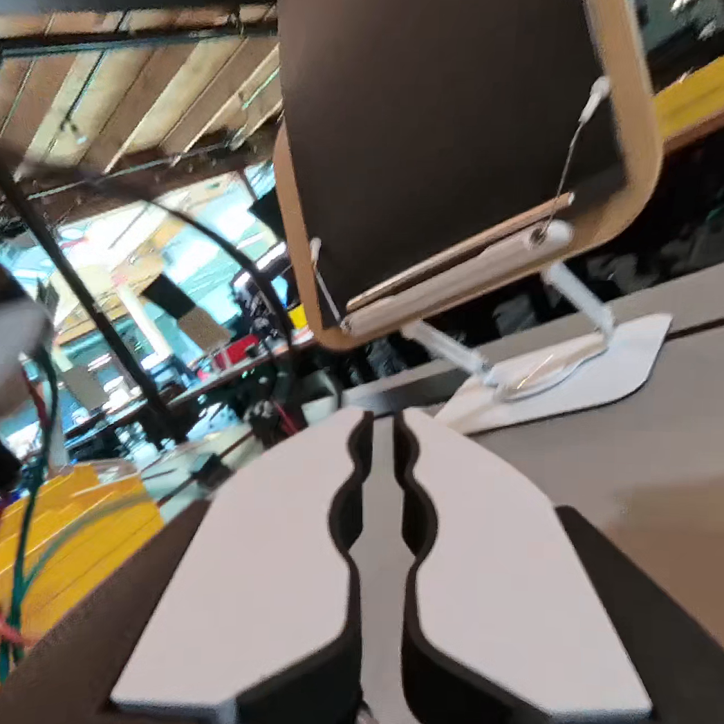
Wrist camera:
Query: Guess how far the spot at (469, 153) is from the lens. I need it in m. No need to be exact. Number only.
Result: 0.44
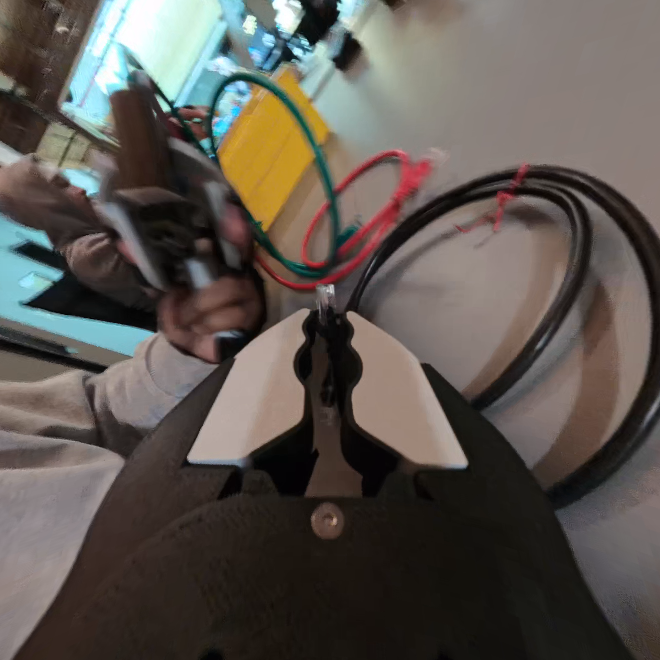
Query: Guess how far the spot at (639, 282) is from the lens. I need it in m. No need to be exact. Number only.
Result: 0.10
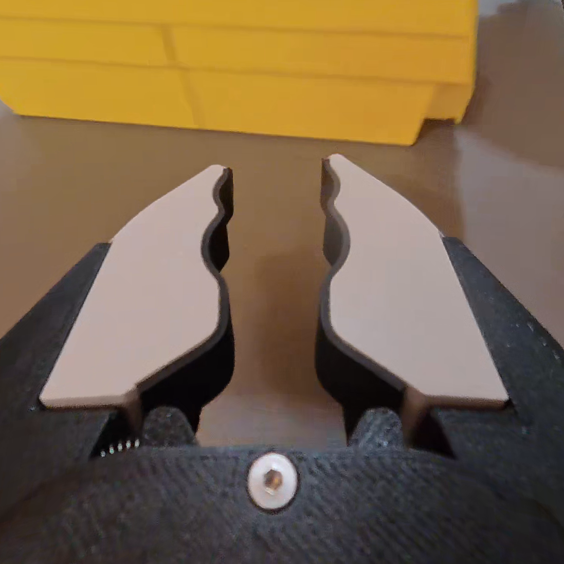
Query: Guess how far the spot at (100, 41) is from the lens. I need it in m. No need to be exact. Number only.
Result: 0.19
